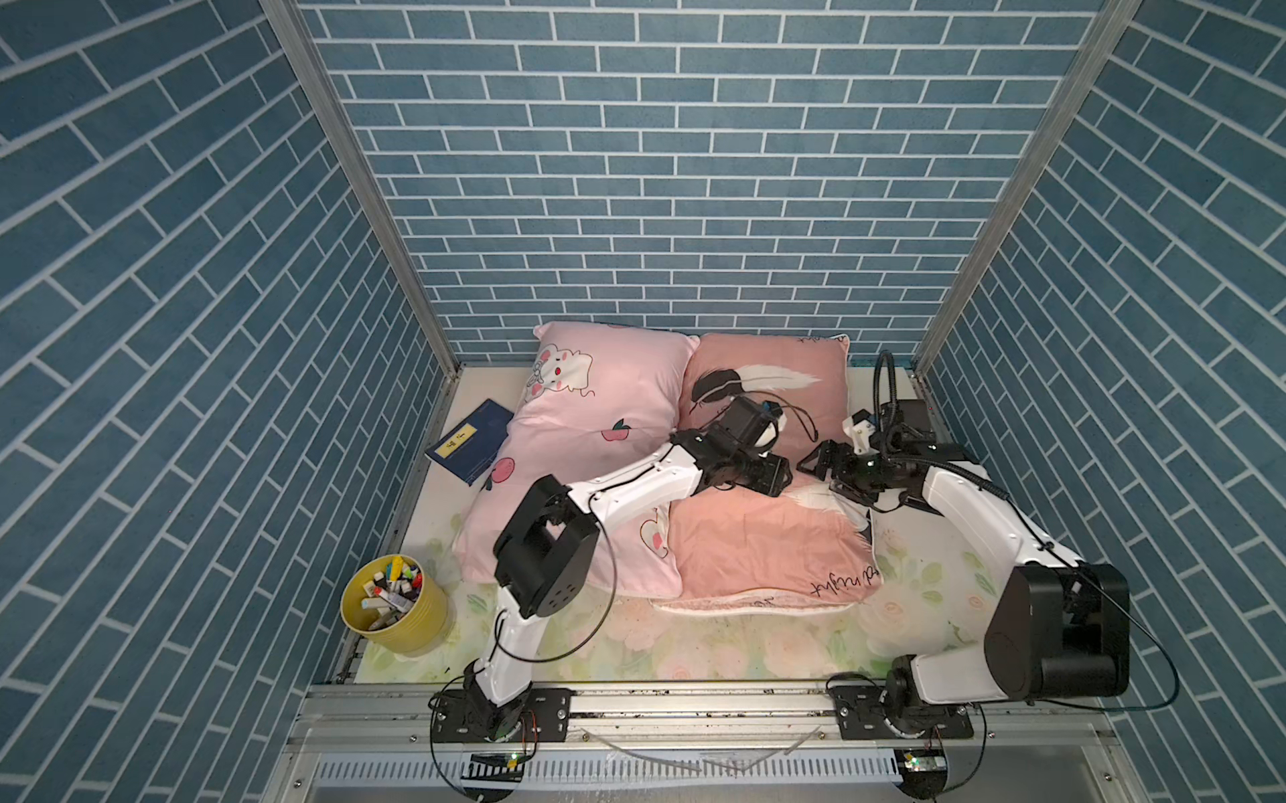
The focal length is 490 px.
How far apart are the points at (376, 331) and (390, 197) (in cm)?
25.6
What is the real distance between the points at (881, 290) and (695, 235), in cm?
44.1
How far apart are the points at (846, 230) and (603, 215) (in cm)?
48.8
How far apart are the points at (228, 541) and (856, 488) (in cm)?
87.8
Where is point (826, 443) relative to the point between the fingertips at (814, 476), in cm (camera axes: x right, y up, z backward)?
-0.3, 6.3, 7.7
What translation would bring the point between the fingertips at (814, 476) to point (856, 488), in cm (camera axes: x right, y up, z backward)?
4.0, -0.6, 9.6
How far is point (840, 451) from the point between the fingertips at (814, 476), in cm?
11.1
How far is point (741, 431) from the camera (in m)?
0.692
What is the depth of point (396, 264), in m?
1.014
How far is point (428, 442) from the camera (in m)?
1.145
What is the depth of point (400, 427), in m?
1.054
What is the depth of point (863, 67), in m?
0.775
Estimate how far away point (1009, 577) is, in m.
0.453
